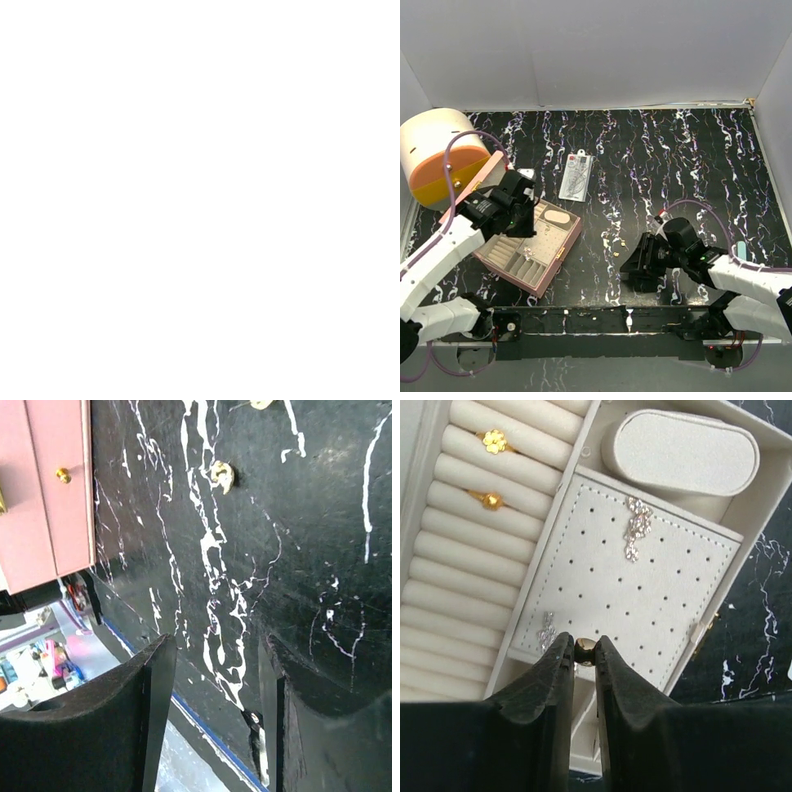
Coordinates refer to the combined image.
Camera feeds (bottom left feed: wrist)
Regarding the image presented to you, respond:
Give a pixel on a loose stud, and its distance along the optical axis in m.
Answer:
(221, 475), 0.141 m

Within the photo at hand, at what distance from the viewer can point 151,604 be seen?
10.87 inches

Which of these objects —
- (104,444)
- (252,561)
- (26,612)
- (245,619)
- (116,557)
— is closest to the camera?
(252,561)

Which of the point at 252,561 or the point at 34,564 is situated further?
the point at 34,564

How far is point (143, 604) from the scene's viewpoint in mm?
290

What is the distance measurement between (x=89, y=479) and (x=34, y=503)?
0.041 metres

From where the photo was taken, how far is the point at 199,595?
20.4 cm

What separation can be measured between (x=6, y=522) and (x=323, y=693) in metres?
0.248

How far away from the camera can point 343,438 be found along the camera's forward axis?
9.6 centimetres

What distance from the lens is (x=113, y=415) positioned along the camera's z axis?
0.673ft

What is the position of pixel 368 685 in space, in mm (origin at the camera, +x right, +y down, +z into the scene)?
(63, 33, 123)

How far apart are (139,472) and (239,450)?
9.0 cm

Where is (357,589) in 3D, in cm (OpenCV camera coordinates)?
(5.3, -0.2, 11.1)

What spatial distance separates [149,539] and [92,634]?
1.075 ft

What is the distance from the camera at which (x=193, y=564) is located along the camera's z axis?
0.196 meters

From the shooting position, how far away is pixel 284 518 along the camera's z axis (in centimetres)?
12.7

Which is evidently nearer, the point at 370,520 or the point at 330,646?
the point at 370,520

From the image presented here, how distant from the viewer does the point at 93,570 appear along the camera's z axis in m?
0.377
